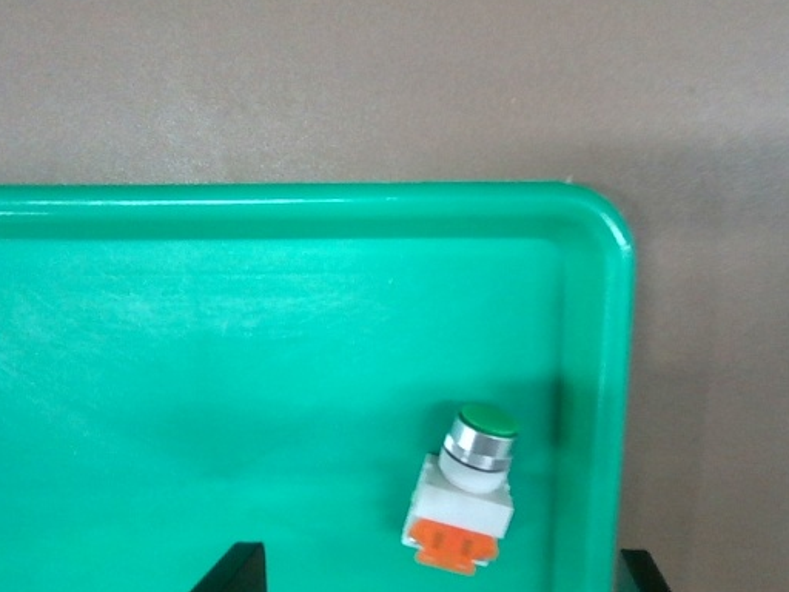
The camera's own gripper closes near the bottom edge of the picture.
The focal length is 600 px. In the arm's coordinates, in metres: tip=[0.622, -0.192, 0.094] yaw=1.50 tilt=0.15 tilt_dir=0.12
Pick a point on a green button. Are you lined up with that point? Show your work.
Green button: at (483, 418)
Where the gripper would land: (447, 473)
Gap right in the image ~ 0.015 m
Gap up in the image ~ 0.019 m
Image right, in the arm's axes = (cos(yaw), sin(yaw)) = (cos(1.50), sin(1.50)) = (0.071, 0.997)
Image up, in the arm's axes = (-sin(yaw), cos(yaw)) = (-0.997, 0.071)
Move = gap right * image right + gap up * image up = 0.015 * (0.071, 0.997) + 0.019 * (-0.997, 0.071) = (-0.018, 0.016) m
Target = tip + move = (0.622, -0.192) + (-0.018, 0.016) = (0.604, -0.176) m
Length of the move = sqrt((-0.018)**2 + 0.016**2) = 0.024 m
Lined up (within 0.02 m)? 0.024 >= 0.02, so no
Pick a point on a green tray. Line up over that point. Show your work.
Green tray: at (222, 364)
Where the gripper would land: (447, 473)
Gap right in the image ~ -0.092 m
Gap up in the image ~ 0.041 m
Image right, in the arm's axes = (cos(yaw), sin(yaw)) = (cos(1.50), sin(1.50)) = (0.071, 0.997)
Image up, in the arm's axes = (-sin(yaw), cos(yaw)) = (-0.997, 0.071)
Move = gap right * image right + gap up * image up = -0.092 * (0.071, 0.997) + 0.041 * (-0.997, 0.071) = (-0.047, -0.089) m
Target = tip + move = (0.622, -0.192) + (-0.047, -0.089) = (0.575, -0.281) m
Length of the move = sqrt((-0.047)**2 + (-0.089)**2) = 0.101 m
Lined up before moving (within 0.02 m)? 0.101 >= 0.02, so no
